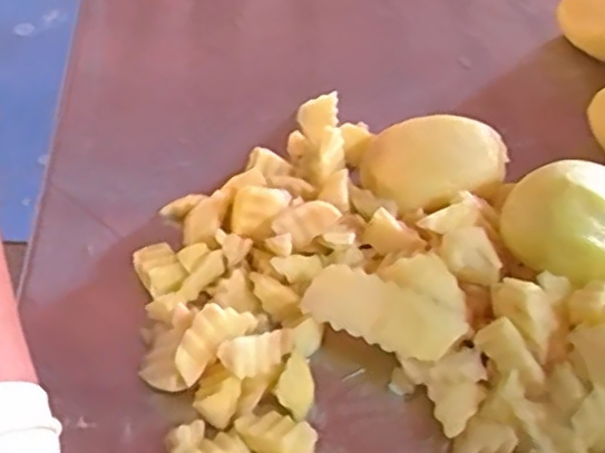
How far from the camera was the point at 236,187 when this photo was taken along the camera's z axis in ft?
1.31

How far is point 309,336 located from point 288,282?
0.03 meters

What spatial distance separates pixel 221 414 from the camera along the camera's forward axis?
324 mm

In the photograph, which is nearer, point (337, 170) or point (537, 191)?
point (537, 191)

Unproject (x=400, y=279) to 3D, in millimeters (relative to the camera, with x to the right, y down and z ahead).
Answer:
(43, 24, 349)

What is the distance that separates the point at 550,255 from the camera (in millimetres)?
349

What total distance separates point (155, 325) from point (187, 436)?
0.197 feet

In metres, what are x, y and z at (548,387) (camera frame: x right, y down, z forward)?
(0.102, 0.067, 0.330)

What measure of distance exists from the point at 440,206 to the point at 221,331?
0.13m

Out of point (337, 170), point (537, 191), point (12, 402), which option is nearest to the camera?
point (12, 402)

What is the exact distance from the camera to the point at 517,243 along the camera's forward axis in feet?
1.18

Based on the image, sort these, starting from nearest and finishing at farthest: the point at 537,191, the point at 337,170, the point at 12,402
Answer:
the point at 12,402, the point at 537,191, the point at 337,170

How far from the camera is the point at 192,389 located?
1.106 feet

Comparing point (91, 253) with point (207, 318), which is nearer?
point (207, 318)

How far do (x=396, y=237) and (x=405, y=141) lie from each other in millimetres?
64

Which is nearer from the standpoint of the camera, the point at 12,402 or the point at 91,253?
the point at 12,402

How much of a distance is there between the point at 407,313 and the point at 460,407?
4.5 centimetres

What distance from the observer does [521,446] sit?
1.047 feet

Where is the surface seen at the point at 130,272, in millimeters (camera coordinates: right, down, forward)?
(-83, 22, 372)

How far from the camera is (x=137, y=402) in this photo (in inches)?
13.23

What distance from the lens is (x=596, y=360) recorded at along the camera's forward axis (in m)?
0.32

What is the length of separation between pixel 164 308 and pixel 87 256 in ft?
0.19

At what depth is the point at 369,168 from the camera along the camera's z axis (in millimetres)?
412
